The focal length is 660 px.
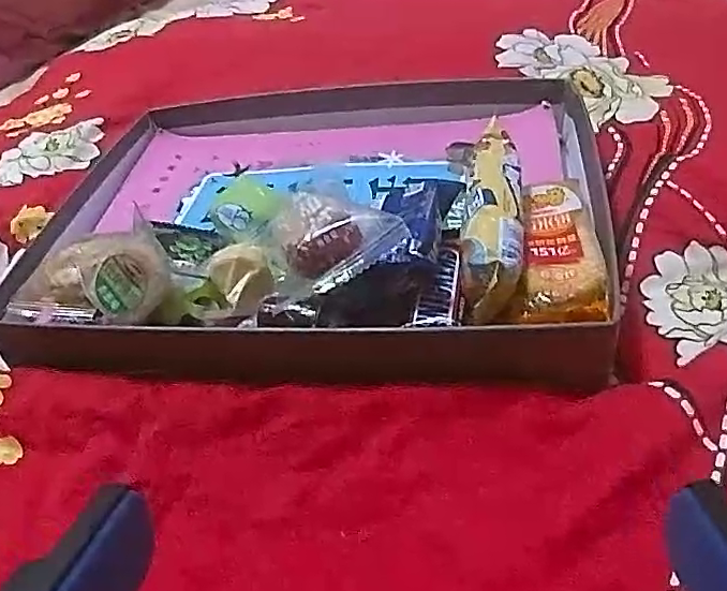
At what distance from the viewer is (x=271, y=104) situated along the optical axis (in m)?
0.44

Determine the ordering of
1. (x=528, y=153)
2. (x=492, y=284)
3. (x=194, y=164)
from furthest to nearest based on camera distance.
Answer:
(x=194, y=164), (x=528, y=153), (x=492, y=284)

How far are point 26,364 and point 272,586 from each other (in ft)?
0.58

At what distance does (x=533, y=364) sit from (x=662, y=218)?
12.7 cm

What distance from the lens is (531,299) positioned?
0.25m

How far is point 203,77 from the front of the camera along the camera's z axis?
563 millimetres

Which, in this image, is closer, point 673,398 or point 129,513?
point 129,513

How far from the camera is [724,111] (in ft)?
1.22

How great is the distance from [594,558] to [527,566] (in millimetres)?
22

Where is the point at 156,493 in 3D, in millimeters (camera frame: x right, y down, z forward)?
(-83, 78, 243)

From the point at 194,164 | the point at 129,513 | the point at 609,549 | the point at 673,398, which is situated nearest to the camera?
the point at 129,513

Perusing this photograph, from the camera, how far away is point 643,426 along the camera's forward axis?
8.52 inches

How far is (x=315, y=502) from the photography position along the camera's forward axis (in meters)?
0.23

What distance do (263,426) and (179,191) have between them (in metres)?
0.21

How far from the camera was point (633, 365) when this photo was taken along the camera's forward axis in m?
0.25

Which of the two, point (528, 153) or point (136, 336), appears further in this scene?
point (528, 153)

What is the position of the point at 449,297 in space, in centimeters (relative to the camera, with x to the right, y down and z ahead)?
(3.5, 0.1, 26.4)

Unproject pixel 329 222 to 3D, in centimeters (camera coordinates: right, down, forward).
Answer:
(-1.3, -2.8, 25.7)

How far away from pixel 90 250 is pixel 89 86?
0.35 meters

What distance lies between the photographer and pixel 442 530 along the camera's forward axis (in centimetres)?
21.2

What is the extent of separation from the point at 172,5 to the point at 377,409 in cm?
82.6

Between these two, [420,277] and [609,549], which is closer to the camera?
[609,549]

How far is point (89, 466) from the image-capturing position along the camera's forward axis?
0.26 metres
